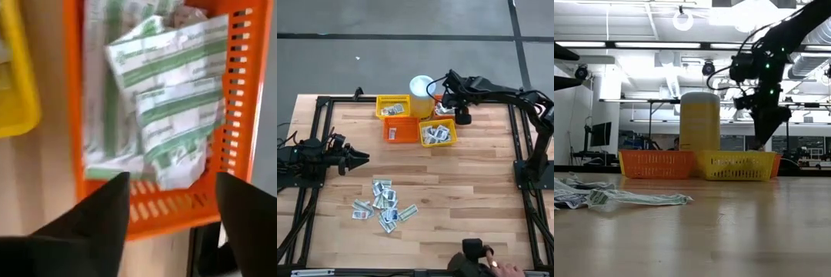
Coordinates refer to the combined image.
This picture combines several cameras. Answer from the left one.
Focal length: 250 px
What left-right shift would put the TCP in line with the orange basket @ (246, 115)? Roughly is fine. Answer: 5cm right
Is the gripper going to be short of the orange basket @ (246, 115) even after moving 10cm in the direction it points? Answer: Nope
